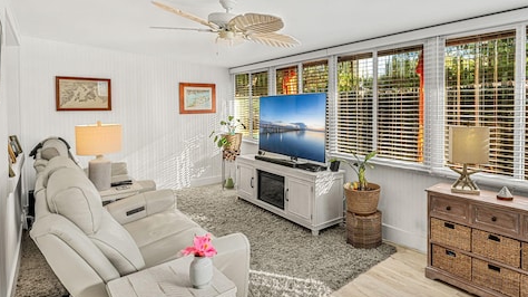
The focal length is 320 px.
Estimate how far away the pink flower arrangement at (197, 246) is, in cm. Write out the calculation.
Opposite edges: (181, 250), (216, 250)
Physical size ≈ 17.0 cm
Size in the image = 216 - 181 = 35 px
Depth = focal length * physical size / size in the image = 320 * 17.0 / 35 = 155.4 cm
